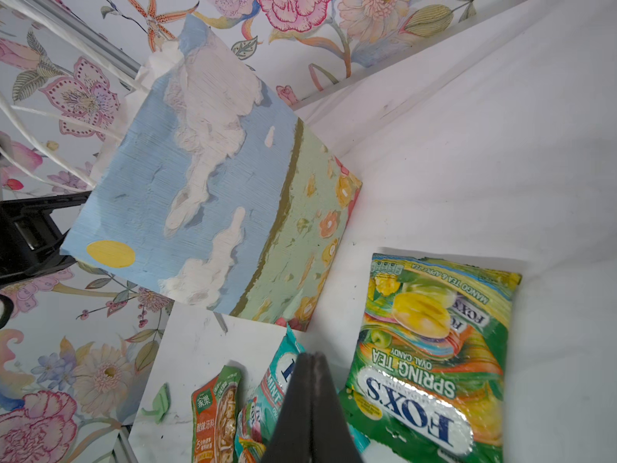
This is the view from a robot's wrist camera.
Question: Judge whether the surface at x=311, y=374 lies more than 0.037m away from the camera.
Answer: Yes

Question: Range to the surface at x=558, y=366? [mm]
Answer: 192mm

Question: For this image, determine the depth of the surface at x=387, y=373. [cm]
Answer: 24.1cm

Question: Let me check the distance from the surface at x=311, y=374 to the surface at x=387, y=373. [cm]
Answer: 19.2cm

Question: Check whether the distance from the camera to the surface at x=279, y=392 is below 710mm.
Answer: Yes

